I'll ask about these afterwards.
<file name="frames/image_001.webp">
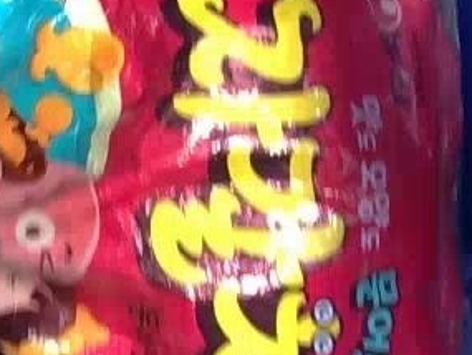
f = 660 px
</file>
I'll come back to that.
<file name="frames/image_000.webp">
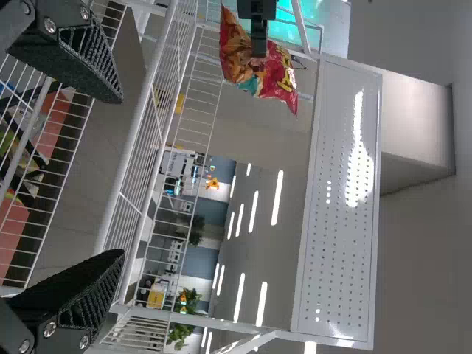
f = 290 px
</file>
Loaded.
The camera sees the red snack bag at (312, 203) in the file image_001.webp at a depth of 7.9 inches.
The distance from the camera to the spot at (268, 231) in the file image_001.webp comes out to 7.7 inches.
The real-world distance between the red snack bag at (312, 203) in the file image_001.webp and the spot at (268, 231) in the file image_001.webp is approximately 0.6 inches.
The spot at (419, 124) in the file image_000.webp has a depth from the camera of 79.8 inches.
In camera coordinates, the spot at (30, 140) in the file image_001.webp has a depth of 7.7 inches.
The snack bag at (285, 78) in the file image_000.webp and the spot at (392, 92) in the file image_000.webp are 72.6 inches apart.
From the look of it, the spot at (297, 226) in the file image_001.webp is 7.8 inches from the camera.
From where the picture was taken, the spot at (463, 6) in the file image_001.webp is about 10.0 inches away.
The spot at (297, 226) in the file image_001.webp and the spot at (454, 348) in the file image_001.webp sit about 3.1 inches from each other.
